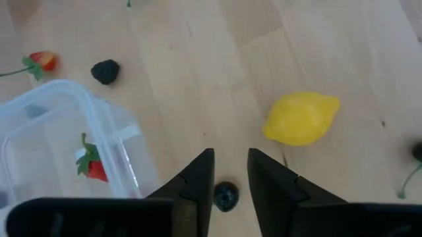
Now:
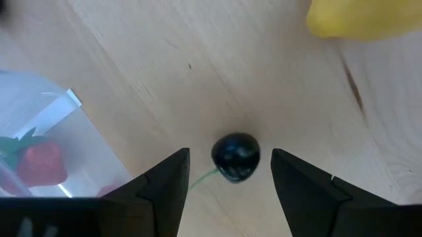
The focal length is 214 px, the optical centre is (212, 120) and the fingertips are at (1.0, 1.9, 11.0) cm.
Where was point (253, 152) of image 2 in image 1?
[235, 195]
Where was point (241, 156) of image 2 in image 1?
[228, 196]
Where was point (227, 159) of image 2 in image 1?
[220, 196]
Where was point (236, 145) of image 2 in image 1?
[226, 189]
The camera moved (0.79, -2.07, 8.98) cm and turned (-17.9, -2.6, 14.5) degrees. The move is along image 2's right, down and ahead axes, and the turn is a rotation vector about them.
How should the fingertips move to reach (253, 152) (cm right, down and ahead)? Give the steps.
In image 1: (235, 195)
Lens distortion: small
With the camera's turn undone = (235, 195) rotated by (17.9, 2.6, -14.5) degrees = (252, 117)
Disparity in y = 117 - 152 = -35 px
Pixels from centre = 117 - 120 = -3 px
Depth = (focal length * move down - pixels from centre * move ahead) / disparity = (214 * (-2.07) - (-3) * 8.98) / (-35) = (-442.98 - (-26.94)) / (-35) = -416.04 / (-35) = 11.9 cm
Right of the camera = (x - centre x) * depth / focal length = (253 - 212) * 11.9 / 214 = 2.3 cm
Down from the camera = (y - centre y) * depth / focal length = (152 - 120) * 11.9 / 214 = 1.8 cm
From the fingertips = (right, down, depth) - fingertips = (2.3, 1.8, 11.9) - (1.0, 1.9, 11.0) = (1.3, -0.1, 0.9) cm
Would the fingertips close on that exact spot? maybe
